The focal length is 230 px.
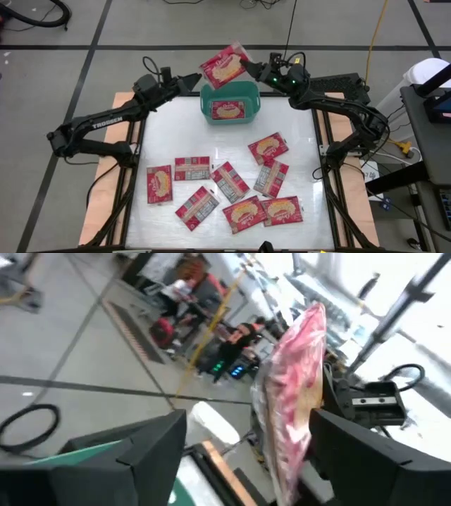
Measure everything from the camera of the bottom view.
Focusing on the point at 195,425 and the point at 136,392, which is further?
the point at 136,392

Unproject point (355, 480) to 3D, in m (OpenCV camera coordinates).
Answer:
(0.042, 0.032, 0.074)

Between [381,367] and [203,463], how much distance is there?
4196mm

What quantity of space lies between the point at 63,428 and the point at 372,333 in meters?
3.291

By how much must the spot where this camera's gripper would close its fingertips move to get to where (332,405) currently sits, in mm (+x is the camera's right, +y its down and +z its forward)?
(106, 7, 140)

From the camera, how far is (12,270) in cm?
193.5

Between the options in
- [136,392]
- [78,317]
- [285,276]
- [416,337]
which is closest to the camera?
[136,392]

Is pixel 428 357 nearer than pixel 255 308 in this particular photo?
Yes

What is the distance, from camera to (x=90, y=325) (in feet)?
8.746

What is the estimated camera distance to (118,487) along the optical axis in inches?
2.08

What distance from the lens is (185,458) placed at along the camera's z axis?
26.12 inches

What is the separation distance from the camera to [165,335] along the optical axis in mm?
3906

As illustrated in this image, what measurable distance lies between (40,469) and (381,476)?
0.256 feet

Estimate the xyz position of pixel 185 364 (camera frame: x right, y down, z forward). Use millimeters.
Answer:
(-789, -324, 4260)

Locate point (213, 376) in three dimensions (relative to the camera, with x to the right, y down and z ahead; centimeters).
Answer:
(-30.4, -11.6, 492.0)

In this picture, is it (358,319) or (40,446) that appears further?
(358,319)

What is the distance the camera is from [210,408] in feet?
6.051

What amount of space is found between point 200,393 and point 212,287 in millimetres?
2117

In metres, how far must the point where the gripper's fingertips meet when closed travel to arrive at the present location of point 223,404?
4.046

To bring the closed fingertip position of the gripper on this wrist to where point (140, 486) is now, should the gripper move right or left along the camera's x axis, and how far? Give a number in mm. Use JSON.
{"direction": "left", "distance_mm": 34}

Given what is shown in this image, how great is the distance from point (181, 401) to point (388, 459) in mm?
3062

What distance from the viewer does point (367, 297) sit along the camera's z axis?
3.502m

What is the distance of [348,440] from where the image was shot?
0.076 m

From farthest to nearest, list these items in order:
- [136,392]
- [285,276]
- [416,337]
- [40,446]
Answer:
[285,276], [416,337], [136,392], [40,446]

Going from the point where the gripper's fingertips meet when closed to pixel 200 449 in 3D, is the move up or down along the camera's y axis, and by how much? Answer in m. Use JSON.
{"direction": "down", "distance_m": 0.201}

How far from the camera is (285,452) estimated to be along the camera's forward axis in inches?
6.73

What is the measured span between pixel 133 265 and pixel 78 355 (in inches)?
143.23
